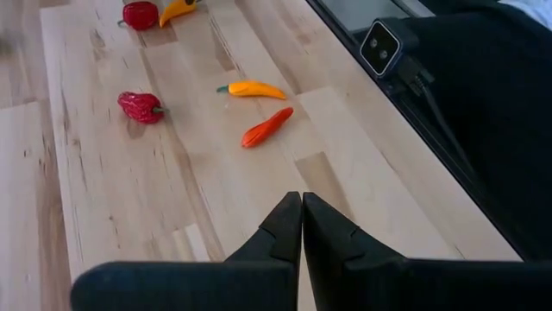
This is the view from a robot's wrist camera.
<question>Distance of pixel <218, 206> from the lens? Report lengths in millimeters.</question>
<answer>~222 mm.</answer>
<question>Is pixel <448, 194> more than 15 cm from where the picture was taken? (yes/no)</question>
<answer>Yes.</answer>
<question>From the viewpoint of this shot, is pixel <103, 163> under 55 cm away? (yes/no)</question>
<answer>Yes.</answer>
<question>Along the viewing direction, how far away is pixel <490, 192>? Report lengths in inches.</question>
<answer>~10.0 in.</answer>
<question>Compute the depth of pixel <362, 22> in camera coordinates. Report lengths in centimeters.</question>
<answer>~36.6 cm.</answer>
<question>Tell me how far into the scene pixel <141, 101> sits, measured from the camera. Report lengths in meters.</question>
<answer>~0.243 m.</answer>
